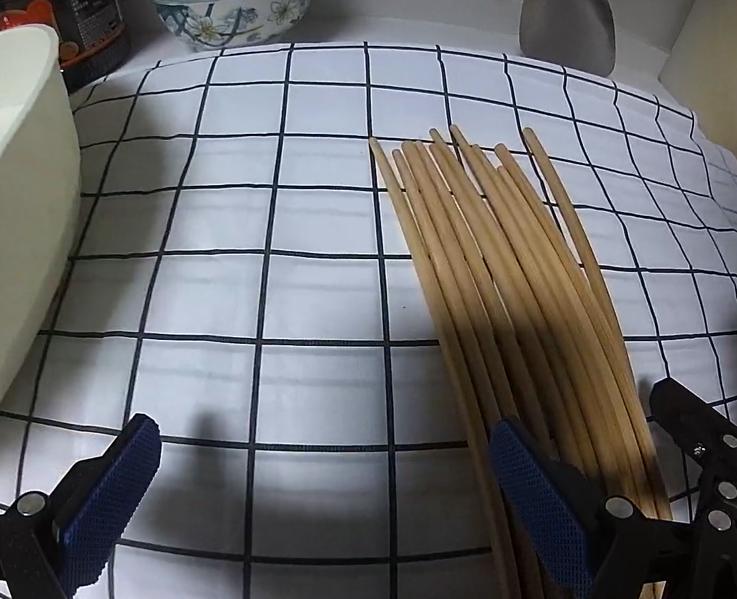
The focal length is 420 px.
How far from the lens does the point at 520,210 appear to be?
7.61 inches

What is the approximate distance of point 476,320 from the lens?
16.0cm

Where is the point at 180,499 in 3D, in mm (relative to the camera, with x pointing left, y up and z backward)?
(61, -67, -115)

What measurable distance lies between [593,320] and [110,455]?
0.613 ft

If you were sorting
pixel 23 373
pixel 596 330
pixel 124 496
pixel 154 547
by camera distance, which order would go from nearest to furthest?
1. pixel 124 496
2. pixel 154 547
3. pixel 23 373
4. pixel 596 330

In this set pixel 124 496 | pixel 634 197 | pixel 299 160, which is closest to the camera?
pixel 124 496

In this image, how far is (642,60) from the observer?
33.5 centimetres

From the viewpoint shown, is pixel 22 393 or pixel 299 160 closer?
pixel 22 393

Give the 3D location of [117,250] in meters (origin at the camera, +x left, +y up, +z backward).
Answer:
(0.111, 0.022, -0.159)

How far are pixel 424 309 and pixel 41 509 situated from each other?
0.14 meters

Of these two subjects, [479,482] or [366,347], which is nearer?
[479,482]

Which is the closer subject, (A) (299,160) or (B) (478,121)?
(A) (299,160)

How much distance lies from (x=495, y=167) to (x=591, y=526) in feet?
0.62

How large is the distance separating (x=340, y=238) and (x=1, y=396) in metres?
0.16

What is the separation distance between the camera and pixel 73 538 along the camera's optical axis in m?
0.05

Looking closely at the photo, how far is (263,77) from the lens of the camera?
8.32 inches

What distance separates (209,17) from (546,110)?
0.22m

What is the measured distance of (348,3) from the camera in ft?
0.96

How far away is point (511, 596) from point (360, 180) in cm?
18.8

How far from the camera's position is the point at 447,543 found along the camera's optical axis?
11.9 cm

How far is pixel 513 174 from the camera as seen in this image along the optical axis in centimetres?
20.6

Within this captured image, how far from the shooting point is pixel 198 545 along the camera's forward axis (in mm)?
109

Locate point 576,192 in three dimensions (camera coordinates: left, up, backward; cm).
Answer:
(-12.0, 6.1, -21.0)
